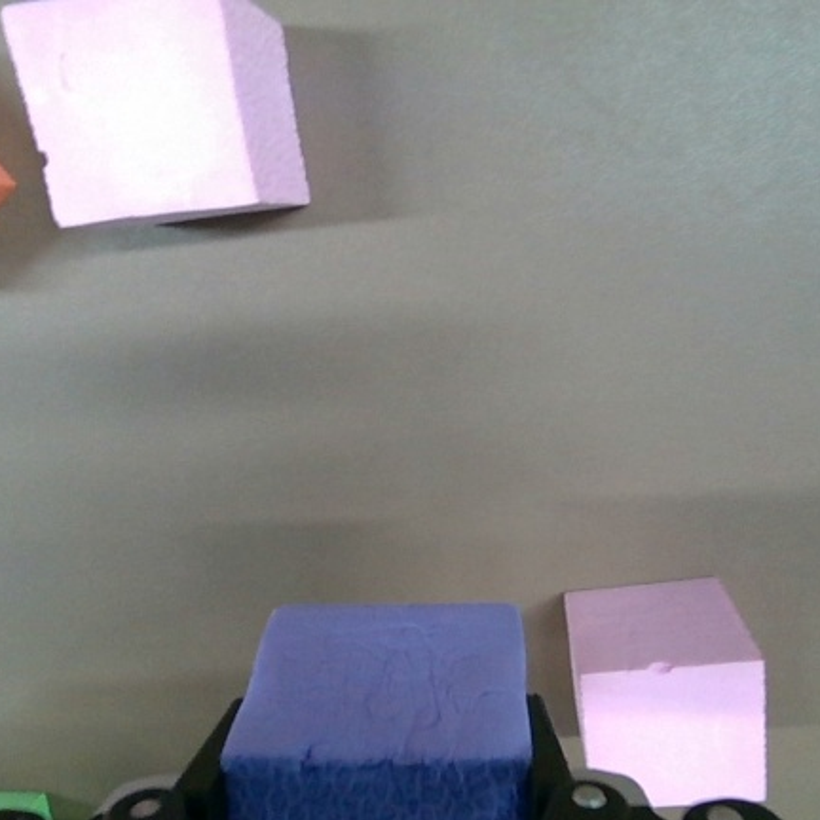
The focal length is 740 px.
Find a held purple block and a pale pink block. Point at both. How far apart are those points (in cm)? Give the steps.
Held purple block: at (386, 714), depth ≈ 13.5 cm
Pale pink block: at (667, 688), depth ≈ 24.7 cm
Gap in the image plane ≈ 9.2 cm
Depth gap = 24.7 - 13.5 = 11.2 cm
Distance = √(gap in the image plane² + depth gap²) = √(9.2² + 11.2²) = 14.5 cm
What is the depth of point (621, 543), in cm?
29.7
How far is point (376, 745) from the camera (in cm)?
12.7
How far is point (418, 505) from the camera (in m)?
0.300
